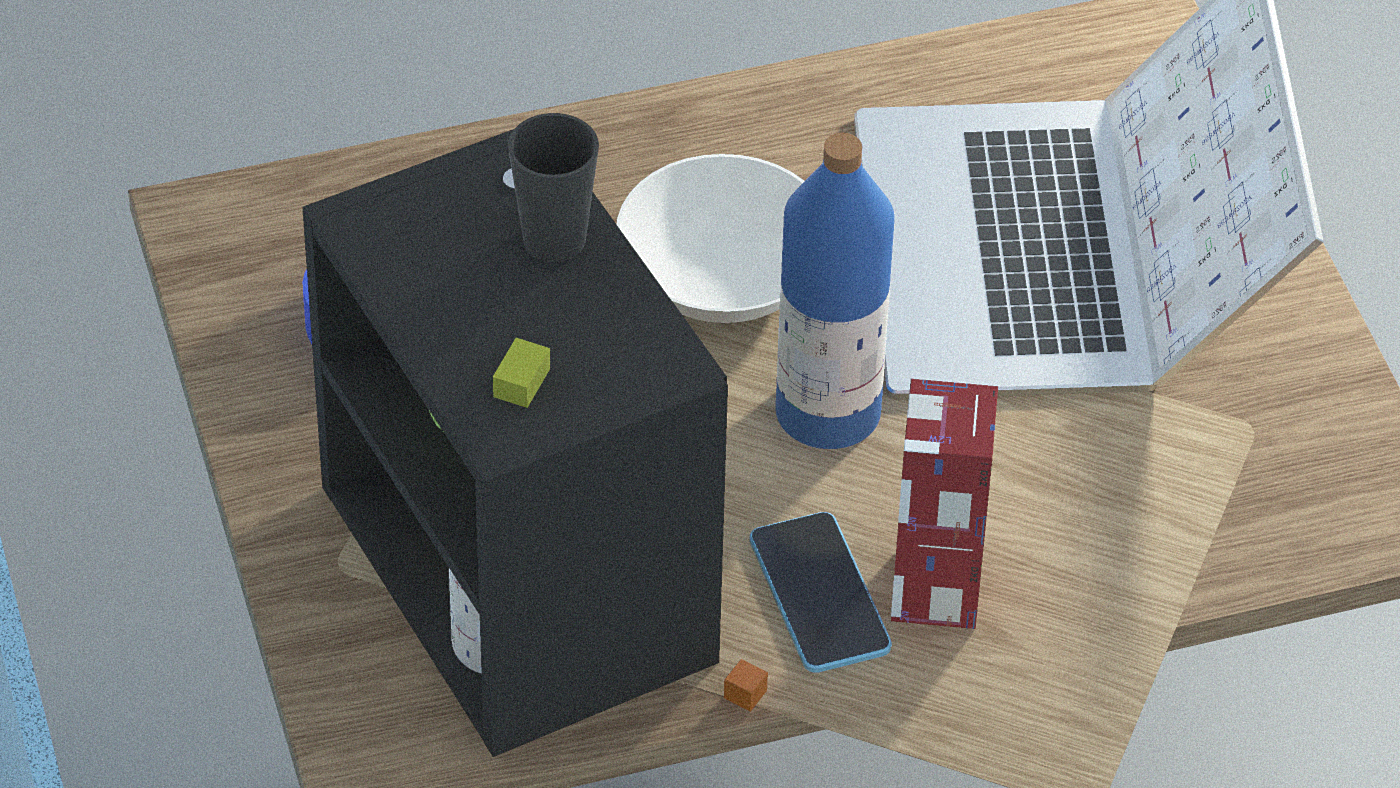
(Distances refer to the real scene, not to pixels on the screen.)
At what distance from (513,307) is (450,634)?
32.5 cm

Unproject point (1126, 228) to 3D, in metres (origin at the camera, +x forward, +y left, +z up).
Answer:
(3.901, -0.367, 0.142)

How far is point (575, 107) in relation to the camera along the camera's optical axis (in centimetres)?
400.6

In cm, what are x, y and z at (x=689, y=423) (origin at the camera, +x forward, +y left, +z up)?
(335.6, 0.8, -2.2)

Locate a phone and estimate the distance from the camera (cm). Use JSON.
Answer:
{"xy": [820, 592], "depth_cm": 363.4}

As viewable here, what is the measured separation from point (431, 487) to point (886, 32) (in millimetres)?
1643

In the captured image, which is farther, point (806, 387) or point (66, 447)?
point (66, 447)

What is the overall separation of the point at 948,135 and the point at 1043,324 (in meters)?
0.235

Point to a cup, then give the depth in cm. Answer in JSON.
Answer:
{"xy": [553, 183], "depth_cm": 334.9}

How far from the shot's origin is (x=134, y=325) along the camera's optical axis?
4695 mm

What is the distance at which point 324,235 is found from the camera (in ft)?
11.290

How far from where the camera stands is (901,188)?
3.929m

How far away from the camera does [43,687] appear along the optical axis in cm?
438.1

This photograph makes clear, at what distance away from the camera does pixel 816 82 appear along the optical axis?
4.031 metres

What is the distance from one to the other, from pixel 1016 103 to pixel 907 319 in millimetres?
280

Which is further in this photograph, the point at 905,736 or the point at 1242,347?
the point at 1242,347

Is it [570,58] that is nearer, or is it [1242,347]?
[1242,347]

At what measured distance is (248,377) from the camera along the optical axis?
12.428 feet

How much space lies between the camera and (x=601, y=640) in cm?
349.3
